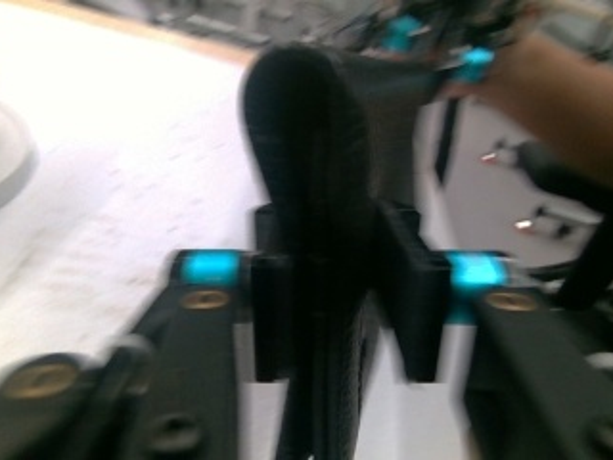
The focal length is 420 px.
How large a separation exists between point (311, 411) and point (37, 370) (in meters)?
0.060

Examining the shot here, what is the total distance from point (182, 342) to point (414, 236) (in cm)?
5.5

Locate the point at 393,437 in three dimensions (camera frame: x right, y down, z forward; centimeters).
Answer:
(4.0, 9.6, 19.1)

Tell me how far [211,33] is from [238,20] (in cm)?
32.8

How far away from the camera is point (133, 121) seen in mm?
344

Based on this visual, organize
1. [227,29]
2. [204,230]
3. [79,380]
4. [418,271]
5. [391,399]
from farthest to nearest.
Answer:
[227,29] > [204,230] > [391,399] > [418,271] > [79,380]

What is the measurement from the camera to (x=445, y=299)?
8.1 centimetres

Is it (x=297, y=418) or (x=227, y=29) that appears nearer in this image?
(x=297, y=418)

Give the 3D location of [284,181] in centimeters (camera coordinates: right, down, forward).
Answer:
(-0.5, -1.1, 9.0)

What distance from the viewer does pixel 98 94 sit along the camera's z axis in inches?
14.31

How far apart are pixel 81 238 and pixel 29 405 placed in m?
0.204

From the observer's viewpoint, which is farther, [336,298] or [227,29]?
[227,29]

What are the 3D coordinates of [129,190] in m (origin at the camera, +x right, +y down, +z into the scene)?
(-0.119, -0.026, 0.277)

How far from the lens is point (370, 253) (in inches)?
3.92

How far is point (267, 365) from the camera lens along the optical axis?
0.297 feet

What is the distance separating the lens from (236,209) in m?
0.288

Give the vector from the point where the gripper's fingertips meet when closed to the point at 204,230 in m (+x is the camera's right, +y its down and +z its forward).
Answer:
(-0.073, -0.007, 0.151)

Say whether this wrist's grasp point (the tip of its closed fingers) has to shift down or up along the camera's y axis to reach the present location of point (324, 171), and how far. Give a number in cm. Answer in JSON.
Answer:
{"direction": "up", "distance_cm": 2.0}

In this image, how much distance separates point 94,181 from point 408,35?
21.7cm

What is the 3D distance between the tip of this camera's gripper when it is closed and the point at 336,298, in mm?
21

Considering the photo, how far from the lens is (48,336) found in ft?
0.608

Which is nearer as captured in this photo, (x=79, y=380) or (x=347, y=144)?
(x=79, y=380)

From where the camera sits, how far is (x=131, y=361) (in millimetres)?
65

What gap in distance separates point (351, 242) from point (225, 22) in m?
2.713

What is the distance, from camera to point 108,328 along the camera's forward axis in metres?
0.196

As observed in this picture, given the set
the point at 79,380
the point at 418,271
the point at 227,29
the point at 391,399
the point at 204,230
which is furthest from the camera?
the point at 227,29

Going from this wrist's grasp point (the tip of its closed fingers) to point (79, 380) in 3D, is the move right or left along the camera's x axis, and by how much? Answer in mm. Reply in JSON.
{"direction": "left", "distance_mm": 40}
